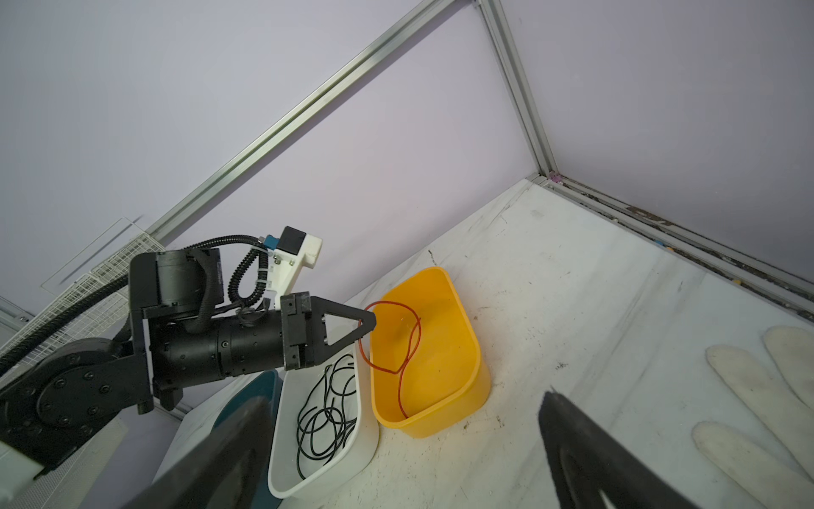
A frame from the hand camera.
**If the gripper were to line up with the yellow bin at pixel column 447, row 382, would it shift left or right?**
Right.

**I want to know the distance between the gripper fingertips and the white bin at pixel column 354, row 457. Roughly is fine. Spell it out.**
Thirty-five centimetres.

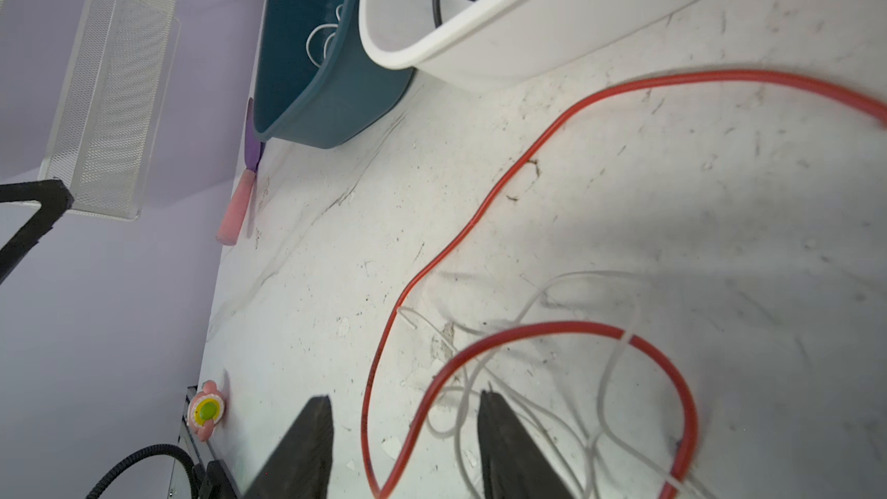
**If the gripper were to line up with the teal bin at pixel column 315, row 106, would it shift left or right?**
Left.

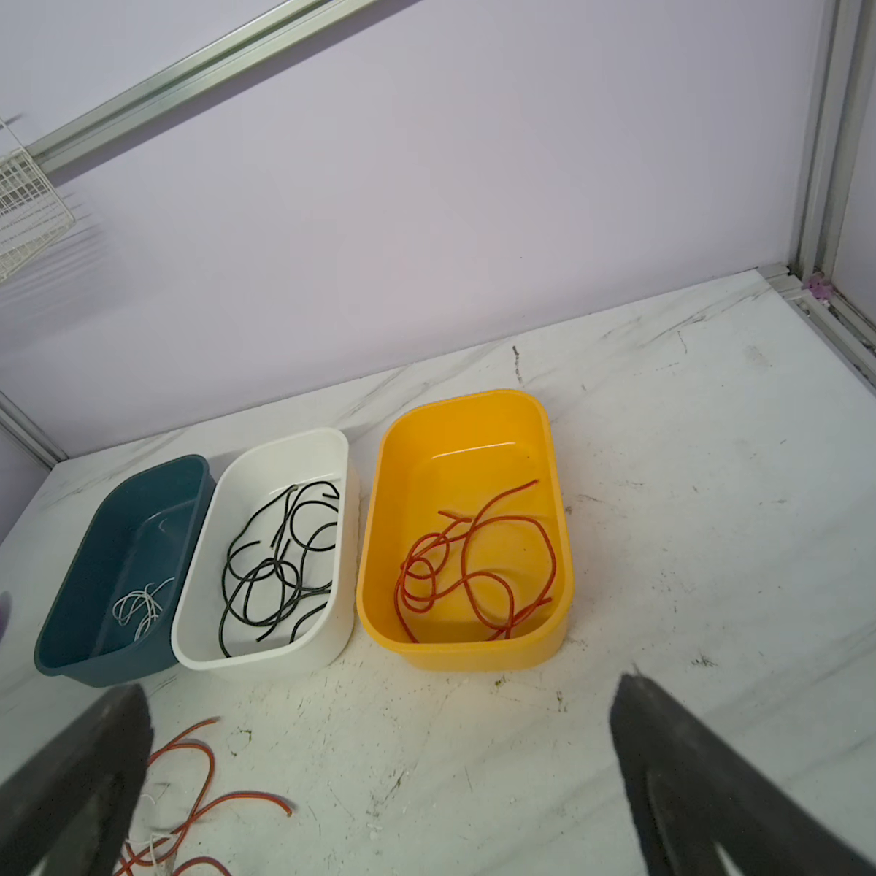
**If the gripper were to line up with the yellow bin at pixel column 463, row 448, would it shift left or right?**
Right.

